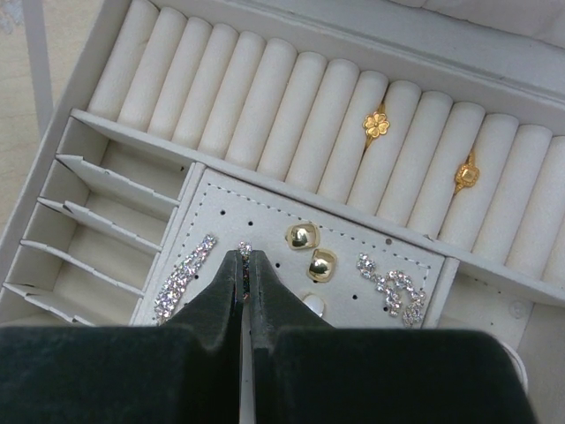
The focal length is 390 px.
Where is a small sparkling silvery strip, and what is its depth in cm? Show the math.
Location: (187, 267)
Endpoints: (156, 316), (206, 235)
Span in pixels = √((206 - 156)² + (316 - 235)²) = 95 px
Real span ≈ 3.7 cm
Depth = focal length · real span / span in pixels = 390 · 3.7 / 95 = 15.2 cm
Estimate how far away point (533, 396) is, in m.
0.147
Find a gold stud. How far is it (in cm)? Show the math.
Location: (322, 264)
Endpoints: (317, 282), (327, 250)
Span in pixels = √((327 - 317)² + (282 - 250)²) = 34 px
Real span ≈ 1.3 cm
Depth = focal length · real span / span in pixels = 390 · 1.3 / 34 = 14.9 cm
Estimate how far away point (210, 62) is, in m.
0.171
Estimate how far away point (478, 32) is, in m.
0.144
